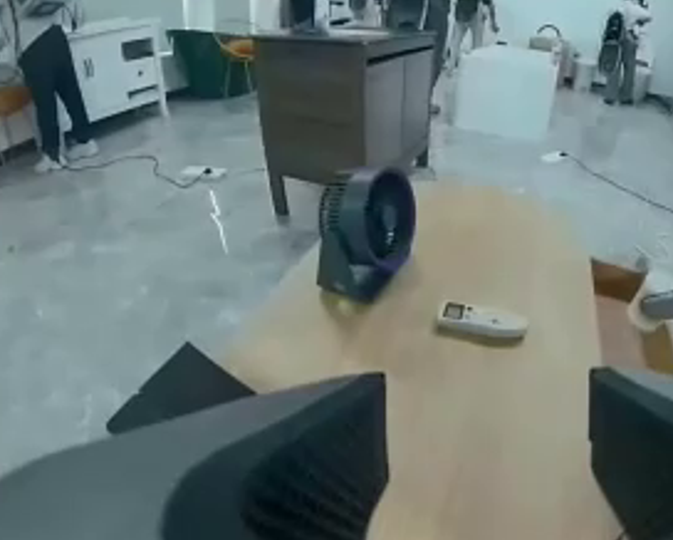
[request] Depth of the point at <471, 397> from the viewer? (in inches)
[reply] 16.6
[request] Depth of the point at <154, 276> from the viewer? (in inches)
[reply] 54.3
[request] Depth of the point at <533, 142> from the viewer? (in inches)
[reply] 87.0
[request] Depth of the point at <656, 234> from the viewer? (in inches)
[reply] 49.9
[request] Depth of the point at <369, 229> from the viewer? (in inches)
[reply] 20.0
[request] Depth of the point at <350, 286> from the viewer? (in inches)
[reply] 21.4
